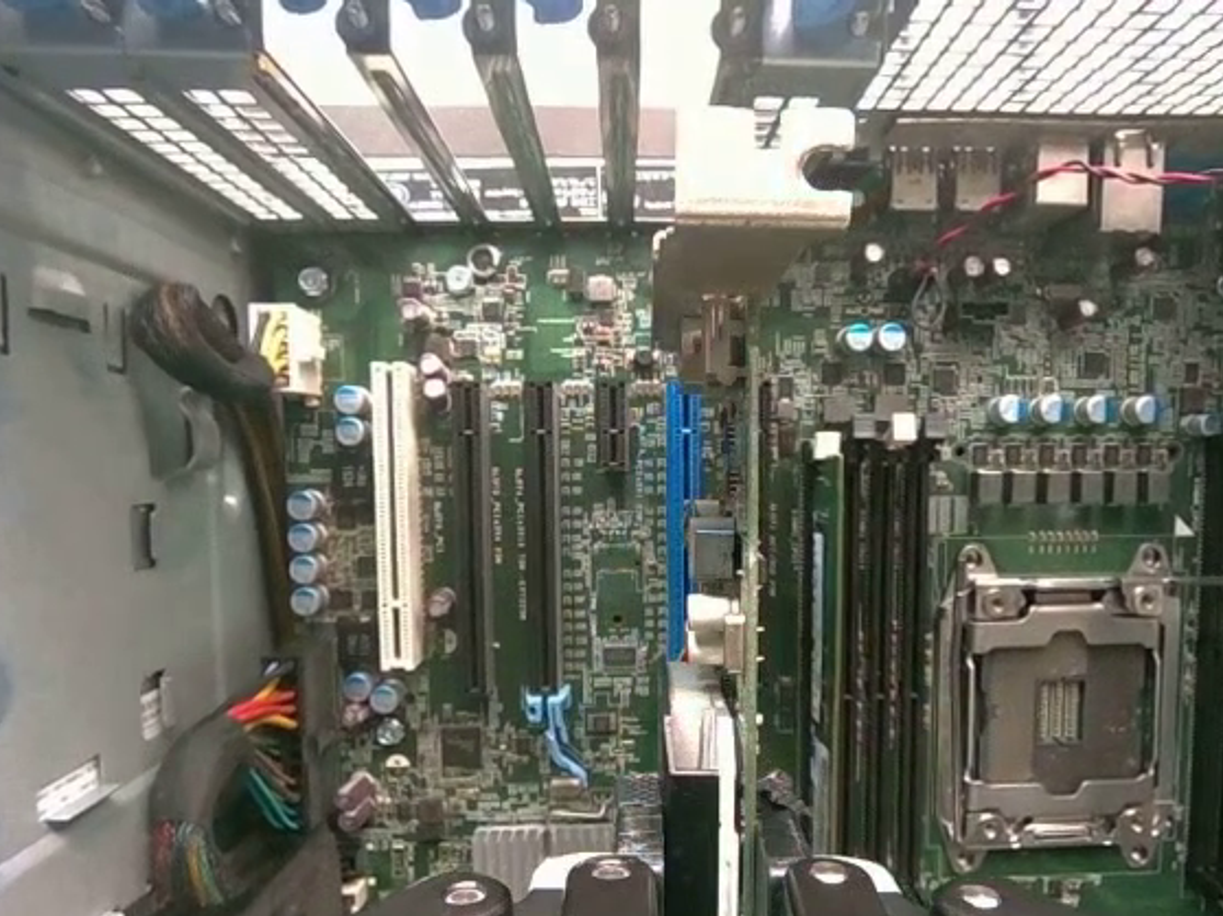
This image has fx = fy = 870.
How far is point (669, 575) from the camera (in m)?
0.252
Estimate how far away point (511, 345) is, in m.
0.250
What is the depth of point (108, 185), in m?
0.177
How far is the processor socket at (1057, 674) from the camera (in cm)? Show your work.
Actual size ≈ 8.3 cm
Edges: (1057, 579), (1057, 846)
Size in the image = 846 - 579 = 267 px
Distance = focal length · actual size / size in the image = 870 · 8.3 / 267 = 27.0 cm
